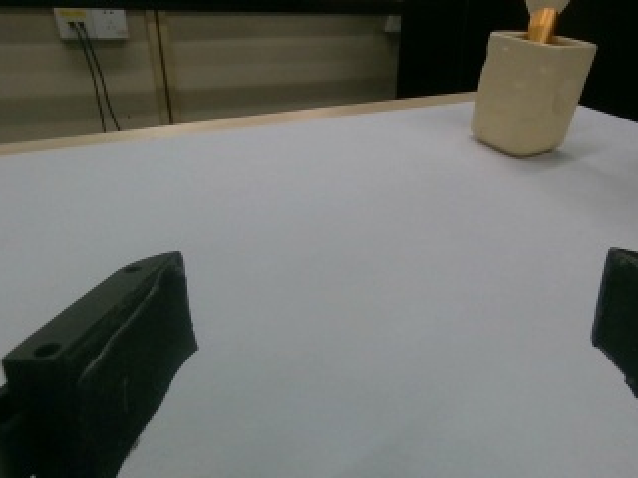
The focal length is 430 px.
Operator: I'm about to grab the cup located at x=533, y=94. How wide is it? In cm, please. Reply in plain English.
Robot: The real width of the cup located at x=533, y=94 is roughly 10 cm.
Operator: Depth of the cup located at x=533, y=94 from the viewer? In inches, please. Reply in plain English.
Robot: In this image, the depth of the cup located at x=533, y=94 is roughly 16 in.
